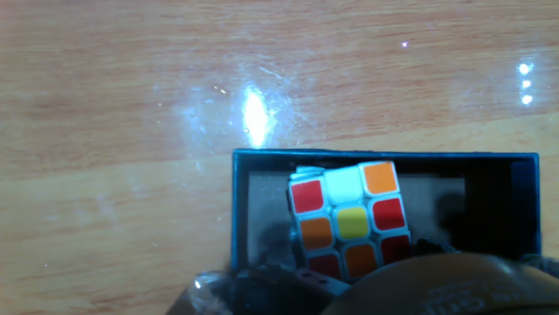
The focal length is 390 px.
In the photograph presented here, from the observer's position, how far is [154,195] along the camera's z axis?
0.836ft

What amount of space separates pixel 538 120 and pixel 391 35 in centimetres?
11.6

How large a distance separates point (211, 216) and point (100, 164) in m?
0.078

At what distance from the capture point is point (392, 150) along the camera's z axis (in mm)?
264

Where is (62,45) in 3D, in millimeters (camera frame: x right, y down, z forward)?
(-143, -74, 255)

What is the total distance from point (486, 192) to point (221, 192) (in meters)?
0.162

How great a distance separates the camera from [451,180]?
263 millimetres

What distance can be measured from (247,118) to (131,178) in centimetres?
8.4

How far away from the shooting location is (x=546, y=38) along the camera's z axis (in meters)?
0.274

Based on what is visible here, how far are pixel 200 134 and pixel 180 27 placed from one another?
0.233 ft

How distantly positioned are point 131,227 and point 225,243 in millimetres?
61

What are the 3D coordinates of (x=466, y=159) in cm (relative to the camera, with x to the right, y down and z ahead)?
(9.1, 0.0, 20.0)

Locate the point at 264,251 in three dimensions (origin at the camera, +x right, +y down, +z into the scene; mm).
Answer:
(-14, 59, 254)

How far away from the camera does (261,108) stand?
0.856 ft

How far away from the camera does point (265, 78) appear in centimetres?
26.2

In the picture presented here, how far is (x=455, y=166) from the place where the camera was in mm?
254

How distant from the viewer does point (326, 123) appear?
0.863ft

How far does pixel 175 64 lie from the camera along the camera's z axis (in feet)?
0.849
